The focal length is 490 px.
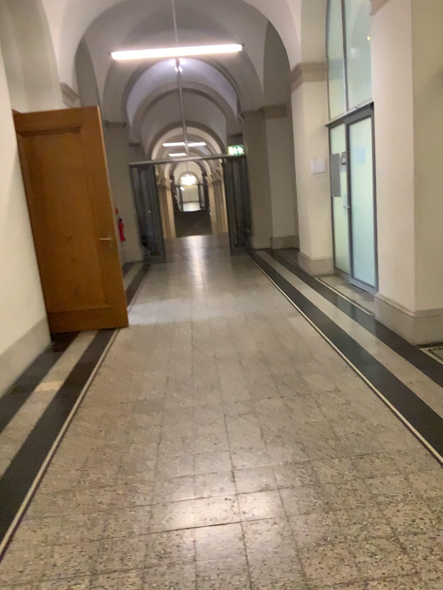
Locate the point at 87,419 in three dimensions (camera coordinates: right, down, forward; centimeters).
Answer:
(-89, 83, 324)

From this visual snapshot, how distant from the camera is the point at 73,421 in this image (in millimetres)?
3225

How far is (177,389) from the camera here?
361 cm

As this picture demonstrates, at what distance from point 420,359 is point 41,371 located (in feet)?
10.2

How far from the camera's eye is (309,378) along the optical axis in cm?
360

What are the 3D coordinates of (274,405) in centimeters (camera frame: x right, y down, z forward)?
(34, 73, 319)

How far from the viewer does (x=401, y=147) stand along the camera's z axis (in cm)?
392

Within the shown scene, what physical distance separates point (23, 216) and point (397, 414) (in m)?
3.73

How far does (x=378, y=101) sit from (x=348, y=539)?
11.8 feet

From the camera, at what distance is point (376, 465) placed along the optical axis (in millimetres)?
2439

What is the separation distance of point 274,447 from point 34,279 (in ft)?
10.0

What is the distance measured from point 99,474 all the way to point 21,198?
3.14 meters

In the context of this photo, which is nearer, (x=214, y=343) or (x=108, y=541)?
(x=108, y=541)

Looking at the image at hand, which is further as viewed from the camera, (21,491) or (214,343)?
(214,343)

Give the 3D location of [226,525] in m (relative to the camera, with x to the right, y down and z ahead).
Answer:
(0.02, 1.00, 2.11)

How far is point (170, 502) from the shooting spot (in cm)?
230

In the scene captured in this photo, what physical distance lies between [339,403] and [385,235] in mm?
1860

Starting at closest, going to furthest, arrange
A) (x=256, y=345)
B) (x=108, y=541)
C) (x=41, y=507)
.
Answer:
(x=108, y=541)
(x=41, y=507)
(x=256, y=345)

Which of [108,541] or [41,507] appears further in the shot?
[41,507]

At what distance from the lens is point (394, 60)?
394 centimetres

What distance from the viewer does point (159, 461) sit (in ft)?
8.71

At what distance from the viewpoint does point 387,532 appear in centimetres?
198

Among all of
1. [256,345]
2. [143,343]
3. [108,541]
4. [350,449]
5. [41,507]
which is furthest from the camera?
[143,343]
